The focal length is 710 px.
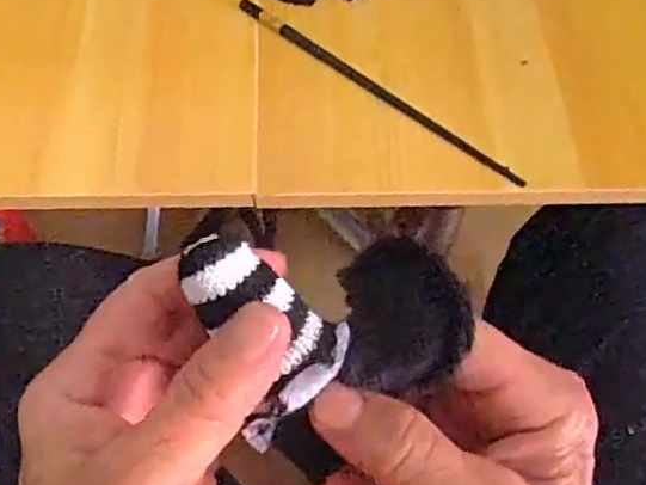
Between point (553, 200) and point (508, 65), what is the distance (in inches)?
4.48

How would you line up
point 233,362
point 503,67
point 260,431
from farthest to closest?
point 503,67 → point 260,431 → point 233,362

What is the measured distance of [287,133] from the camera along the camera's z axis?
46.1 centimetres

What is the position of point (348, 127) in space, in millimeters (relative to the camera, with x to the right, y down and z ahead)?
(16, -76, 466)

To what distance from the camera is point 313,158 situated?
45.5 cm

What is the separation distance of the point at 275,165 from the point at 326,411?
26.8cm

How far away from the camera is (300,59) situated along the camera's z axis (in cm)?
49.1

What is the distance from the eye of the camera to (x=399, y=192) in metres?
0.443

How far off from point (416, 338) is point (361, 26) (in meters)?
0.366

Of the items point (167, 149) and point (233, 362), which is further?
point (167, 149)

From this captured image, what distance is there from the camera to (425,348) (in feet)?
0.645

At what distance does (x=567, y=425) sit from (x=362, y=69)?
0.339m

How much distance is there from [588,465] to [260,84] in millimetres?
344

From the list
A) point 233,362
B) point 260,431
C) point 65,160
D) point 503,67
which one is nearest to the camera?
point 233,362

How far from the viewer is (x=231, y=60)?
0.489 meters

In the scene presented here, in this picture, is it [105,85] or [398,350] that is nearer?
[398,350]

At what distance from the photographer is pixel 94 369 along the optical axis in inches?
7.80

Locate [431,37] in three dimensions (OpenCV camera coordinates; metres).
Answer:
(0.079, -0.149, 0.515)

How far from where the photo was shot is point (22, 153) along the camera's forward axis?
1.457 feet

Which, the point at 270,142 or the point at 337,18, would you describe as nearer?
the point at 270,142

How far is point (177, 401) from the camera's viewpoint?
0.582 feet

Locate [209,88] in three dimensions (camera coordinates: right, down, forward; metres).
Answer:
(-0.077, -0.104, 0.476)

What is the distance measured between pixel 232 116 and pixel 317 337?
0.967 ft
